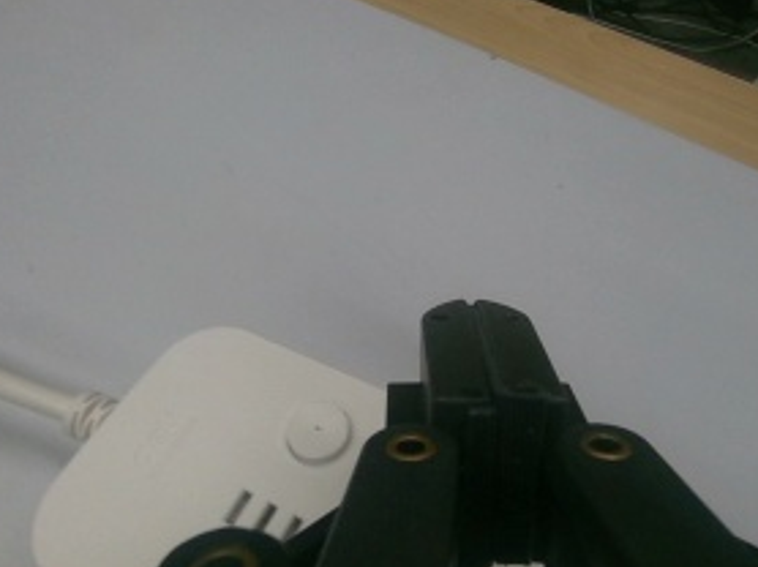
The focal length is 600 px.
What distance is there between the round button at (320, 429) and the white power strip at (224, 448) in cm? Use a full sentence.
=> The white power strip at (224, 448) lies at a distance from the round button at (320, 429) of about 2.1 cm.
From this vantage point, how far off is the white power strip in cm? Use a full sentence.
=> Relative to the camera, the white power strip sits at a depth of 13.1 cm.
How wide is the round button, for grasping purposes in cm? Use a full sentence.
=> The round button has a width of 1.4 cm.
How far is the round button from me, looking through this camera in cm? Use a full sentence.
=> In camera coordinates, the round button has a depth of 13.3 cm.
